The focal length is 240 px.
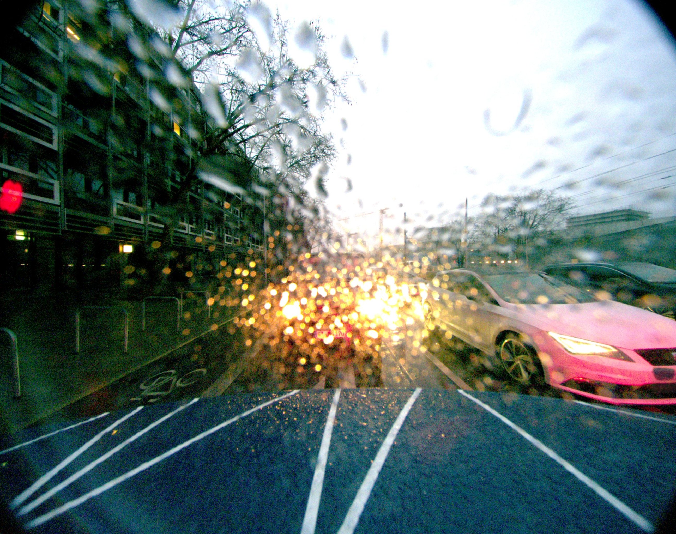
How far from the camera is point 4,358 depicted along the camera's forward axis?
442cm

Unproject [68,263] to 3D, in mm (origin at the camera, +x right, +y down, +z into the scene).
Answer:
(-18098, -389, 15878)

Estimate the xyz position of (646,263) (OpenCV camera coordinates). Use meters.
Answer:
(40.81, -0.77, 31.51)

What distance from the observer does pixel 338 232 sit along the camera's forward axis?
61857 millimetres

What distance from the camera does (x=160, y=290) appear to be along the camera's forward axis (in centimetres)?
1192

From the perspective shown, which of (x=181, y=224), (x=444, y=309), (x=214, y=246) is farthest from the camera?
(x=214, y=246)

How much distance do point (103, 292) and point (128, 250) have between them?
10.5ft

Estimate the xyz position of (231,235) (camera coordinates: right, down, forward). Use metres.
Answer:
(-13.95, -4.48, 30.83)

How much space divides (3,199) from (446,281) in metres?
16.0

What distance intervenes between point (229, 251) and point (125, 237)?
53.8ft

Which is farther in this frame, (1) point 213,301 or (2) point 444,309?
(1) point 213,301

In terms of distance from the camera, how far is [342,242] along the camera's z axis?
6234 cm

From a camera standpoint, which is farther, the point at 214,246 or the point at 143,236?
the point at 214,246

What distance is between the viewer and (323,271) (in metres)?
5.52

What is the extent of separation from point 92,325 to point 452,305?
9.79 metres

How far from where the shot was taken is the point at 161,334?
242 inches

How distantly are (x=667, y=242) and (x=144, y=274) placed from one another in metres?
60.4

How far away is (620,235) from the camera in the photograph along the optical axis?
3455cm

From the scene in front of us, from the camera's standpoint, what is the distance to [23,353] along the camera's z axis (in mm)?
4724

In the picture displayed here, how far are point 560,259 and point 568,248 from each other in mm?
2641

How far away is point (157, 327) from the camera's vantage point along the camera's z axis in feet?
22.2

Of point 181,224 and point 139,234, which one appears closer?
point 139,234

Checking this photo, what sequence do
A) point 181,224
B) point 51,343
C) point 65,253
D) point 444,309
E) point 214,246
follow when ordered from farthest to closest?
point 214,246, point 181,224, point 65,253, point 51,343, point 444,309
